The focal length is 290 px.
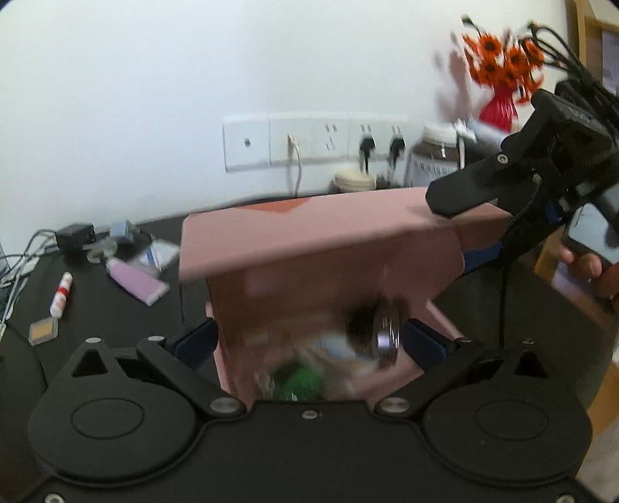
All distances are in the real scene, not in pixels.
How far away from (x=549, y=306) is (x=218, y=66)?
2.116ft

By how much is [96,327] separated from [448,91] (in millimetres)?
859

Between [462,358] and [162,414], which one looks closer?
[162,414]

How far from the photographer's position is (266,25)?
1.305ft

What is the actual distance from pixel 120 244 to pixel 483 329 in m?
0.53

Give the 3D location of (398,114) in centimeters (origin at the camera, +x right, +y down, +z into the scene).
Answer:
(20.3, -31.6, 58.9)

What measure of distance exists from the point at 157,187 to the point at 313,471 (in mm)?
534

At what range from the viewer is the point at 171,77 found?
1.265 ft

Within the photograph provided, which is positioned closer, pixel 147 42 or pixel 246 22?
pixel 147 42

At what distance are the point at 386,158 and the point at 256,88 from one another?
0.33m

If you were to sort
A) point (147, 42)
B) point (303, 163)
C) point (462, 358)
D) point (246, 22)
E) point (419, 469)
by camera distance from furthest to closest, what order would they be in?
point (303, 163) > point (246, 22) > point (147, 42) > point (462, 358) > point (419, 469)

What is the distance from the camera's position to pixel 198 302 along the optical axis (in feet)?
1.00

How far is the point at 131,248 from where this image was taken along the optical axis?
1.276 ft

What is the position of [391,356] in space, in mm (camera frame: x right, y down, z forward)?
(66, 84, 218)

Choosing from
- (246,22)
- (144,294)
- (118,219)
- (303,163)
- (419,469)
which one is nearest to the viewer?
(419,469)

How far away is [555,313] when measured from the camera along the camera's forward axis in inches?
11.18

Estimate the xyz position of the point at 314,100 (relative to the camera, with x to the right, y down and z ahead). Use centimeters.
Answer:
(1.0, -29.6, 50.8)

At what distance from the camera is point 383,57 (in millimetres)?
508

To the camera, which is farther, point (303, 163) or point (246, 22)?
point (303, 163)

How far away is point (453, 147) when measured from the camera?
1.504 ft

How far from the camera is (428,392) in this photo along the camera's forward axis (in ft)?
0.21

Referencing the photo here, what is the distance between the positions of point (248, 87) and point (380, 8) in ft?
1.13

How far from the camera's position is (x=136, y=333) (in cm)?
25.7
